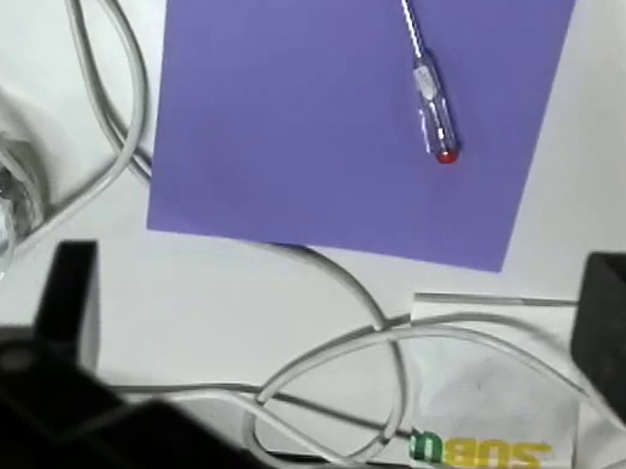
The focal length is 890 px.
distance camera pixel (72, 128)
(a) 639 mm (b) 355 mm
a
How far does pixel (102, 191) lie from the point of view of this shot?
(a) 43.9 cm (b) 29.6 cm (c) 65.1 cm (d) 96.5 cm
c
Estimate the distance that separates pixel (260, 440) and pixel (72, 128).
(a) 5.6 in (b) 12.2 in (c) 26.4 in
b
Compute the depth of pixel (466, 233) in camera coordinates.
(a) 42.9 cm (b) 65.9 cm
b
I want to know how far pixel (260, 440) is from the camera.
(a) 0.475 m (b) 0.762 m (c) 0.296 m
b
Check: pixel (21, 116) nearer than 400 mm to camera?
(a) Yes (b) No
b
